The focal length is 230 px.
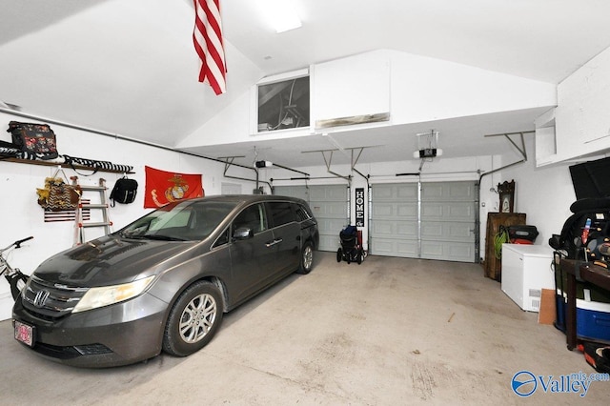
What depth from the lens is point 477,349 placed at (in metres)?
2.22

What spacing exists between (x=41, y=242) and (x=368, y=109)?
4.87 meters

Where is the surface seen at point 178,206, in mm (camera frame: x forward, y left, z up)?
(3182, 1728, -46)

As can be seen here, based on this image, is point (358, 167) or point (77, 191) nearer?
point (77, 191)

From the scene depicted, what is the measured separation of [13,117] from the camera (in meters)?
2.92

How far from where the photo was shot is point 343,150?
493cm

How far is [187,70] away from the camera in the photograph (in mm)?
3312

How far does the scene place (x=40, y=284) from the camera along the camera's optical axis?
6.30 feet

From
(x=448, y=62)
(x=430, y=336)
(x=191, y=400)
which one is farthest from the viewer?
(x=448, y=62)

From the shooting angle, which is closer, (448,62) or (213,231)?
(213,231)

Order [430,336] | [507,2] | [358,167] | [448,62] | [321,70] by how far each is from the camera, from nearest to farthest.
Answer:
[507,2] < [430,336] < [448,62] < [321,70] < [358,167]

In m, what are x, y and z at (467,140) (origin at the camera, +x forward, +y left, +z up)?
(4.25, -2.97, 1.14)

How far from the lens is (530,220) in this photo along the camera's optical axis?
13.6ft

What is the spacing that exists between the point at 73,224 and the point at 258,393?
12.1ft

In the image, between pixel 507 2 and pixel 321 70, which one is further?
pixel 321 70

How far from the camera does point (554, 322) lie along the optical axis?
2.70 metres

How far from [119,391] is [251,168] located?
6.22 meters

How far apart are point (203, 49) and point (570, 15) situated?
334 cm

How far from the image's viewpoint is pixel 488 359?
207 centimetres

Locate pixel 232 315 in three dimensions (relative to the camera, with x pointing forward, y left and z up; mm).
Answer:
(2873, 901, -1396)

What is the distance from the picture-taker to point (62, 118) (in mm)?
3291

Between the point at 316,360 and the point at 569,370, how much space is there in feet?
6.97

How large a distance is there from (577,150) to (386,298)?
279 centimetres
